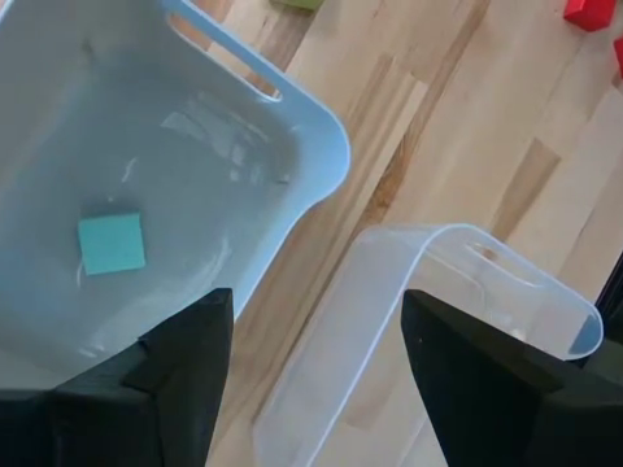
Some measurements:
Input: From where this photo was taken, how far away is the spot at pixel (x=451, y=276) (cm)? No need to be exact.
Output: 30 centimetres
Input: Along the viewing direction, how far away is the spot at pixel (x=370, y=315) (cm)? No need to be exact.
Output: 21 centimetres
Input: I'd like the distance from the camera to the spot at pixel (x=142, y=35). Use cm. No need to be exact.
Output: 22 centimetres
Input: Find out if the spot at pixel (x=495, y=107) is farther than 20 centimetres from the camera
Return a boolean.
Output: true
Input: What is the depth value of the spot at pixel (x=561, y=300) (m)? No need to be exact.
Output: 0.34 metres
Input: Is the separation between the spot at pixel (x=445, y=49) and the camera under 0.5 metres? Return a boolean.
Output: true
